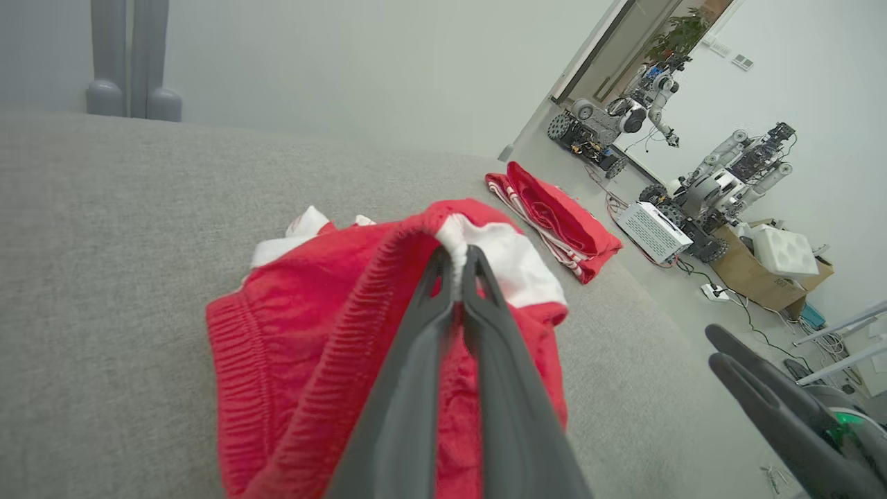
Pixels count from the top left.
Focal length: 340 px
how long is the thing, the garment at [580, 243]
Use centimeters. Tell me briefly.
It comes to about 17.9 cm.

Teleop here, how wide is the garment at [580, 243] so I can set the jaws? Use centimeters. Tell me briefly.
About 6.3 cm across.

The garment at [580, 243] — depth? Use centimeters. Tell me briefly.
About 40.3 cm from the camera.

